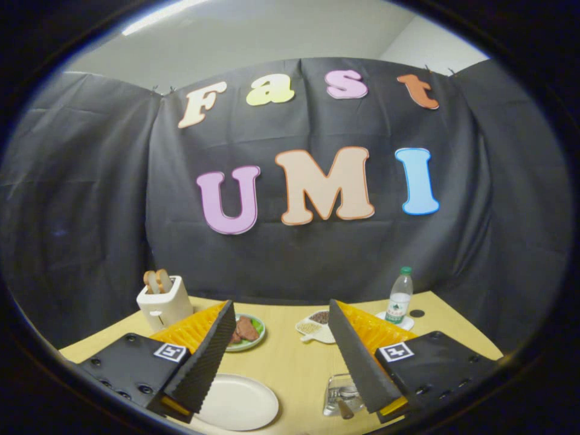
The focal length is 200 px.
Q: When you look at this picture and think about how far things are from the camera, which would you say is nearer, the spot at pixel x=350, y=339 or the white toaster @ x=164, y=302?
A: The spot at pixel x=350, y=339 is nearer the lens.
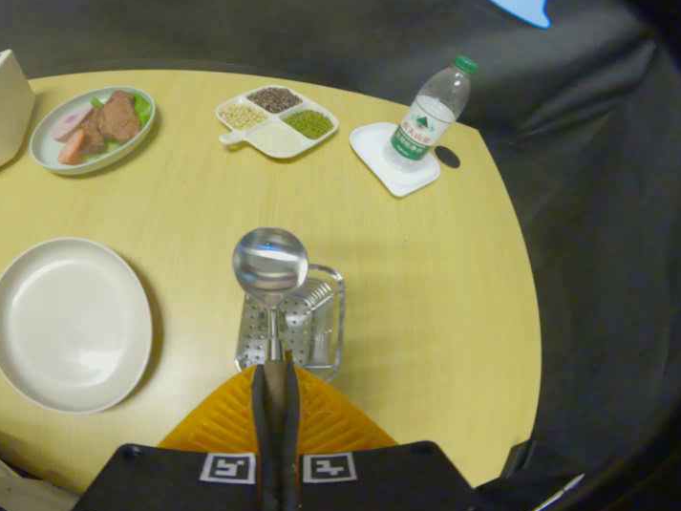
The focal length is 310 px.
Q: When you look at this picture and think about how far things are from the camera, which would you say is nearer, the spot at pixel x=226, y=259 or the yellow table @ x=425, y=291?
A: The spot at pixel x=226, y=259 is nearer the lens.
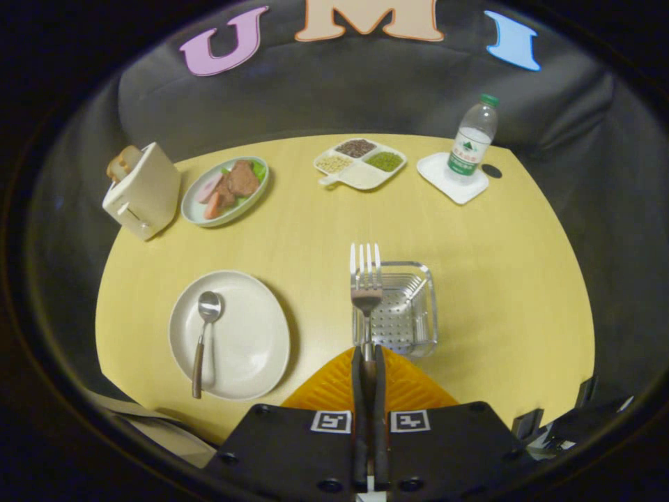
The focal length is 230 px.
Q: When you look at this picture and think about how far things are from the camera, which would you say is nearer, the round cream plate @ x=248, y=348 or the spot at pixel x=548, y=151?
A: The round cream plate @ x=248, y=348 is nearer the lens.
